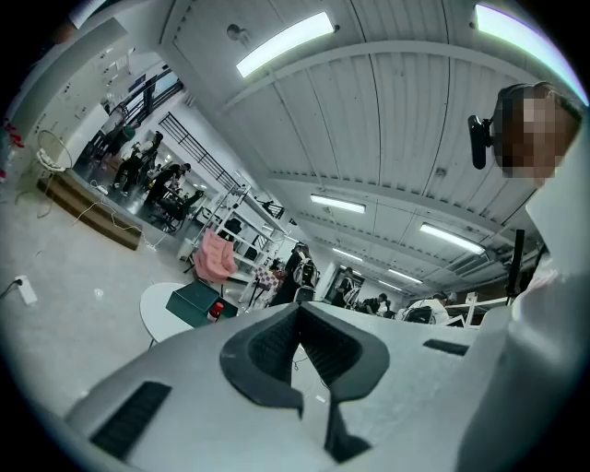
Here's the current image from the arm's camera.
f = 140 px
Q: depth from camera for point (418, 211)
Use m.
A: Close to 2.06 meters.
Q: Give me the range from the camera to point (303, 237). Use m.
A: Point (303, 237) sits about 5.41 meters away.
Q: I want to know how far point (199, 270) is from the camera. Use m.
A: Around 1.81 meters.
